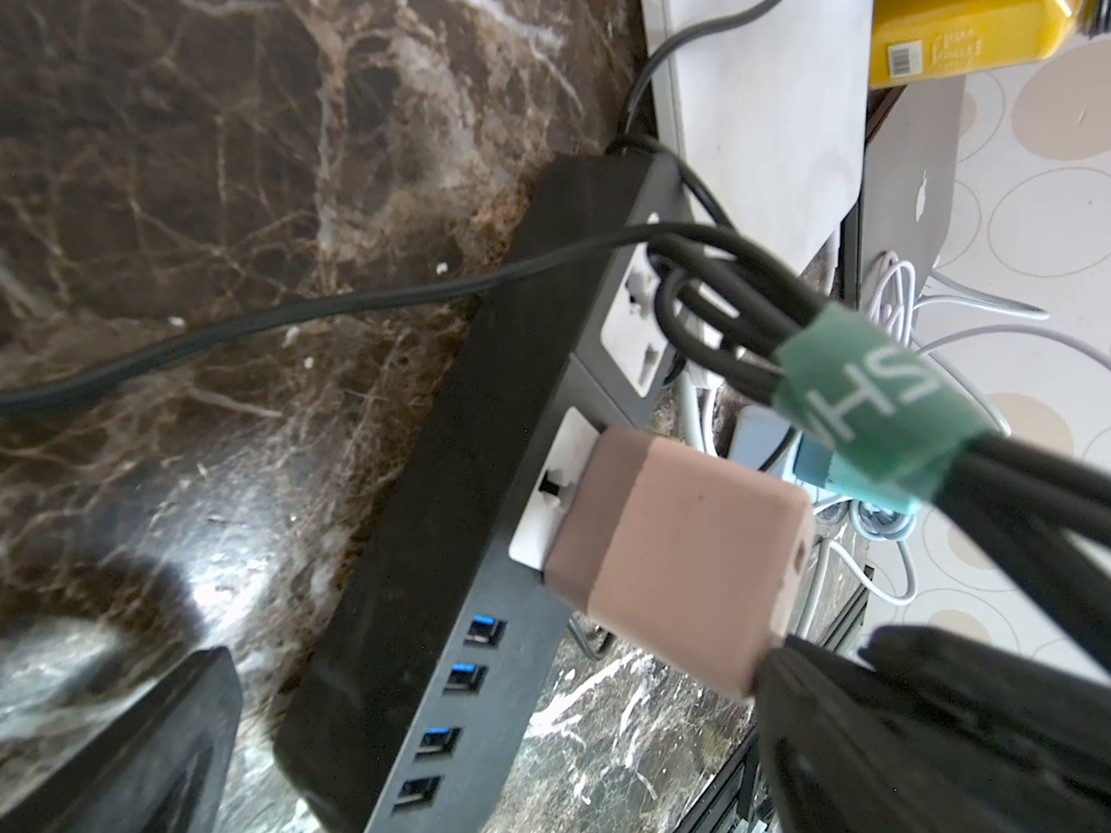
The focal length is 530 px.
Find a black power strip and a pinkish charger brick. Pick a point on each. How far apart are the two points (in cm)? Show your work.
Black power strip: pixel (477, 437), depth: about 12.0 cm
Pinkish charger brick: pixel (680, 552), depth: about 10.8 cm
Difference across the image: about 4.7 cm
Depth difference = 12.0 - 10.8 = 1.2 cm
Total distance = sqrt(difference across the image^2 + depth difference^2) = sqrt(4.7^2 + 1.2^2) = 4.9 cm
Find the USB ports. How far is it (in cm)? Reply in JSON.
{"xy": [462, 675], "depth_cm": 11.5}
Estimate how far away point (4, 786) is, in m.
0.09
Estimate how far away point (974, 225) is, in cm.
59.8
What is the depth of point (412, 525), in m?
0.12
